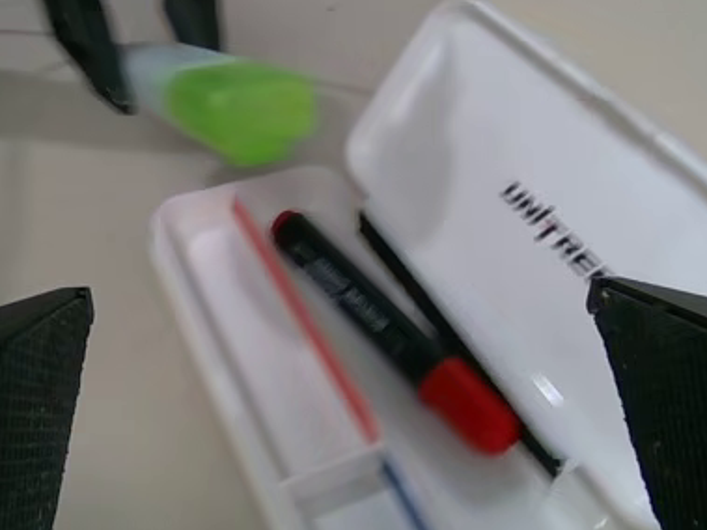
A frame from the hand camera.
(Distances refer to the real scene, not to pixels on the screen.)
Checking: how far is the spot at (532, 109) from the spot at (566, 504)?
14.6 centimeters

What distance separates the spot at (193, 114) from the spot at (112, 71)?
3.3 centimeters

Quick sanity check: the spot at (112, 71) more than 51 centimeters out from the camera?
No

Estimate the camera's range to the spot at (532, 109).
29.2 centimeters

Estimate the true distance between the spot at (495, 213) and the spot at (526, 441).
9.3 centimeters

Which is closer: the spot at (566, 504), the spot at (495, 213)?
The spot at (566, 504)

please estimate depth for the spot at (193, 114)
26.5 centimeters

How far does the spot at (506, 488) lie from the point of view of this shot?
24.3 centimeters

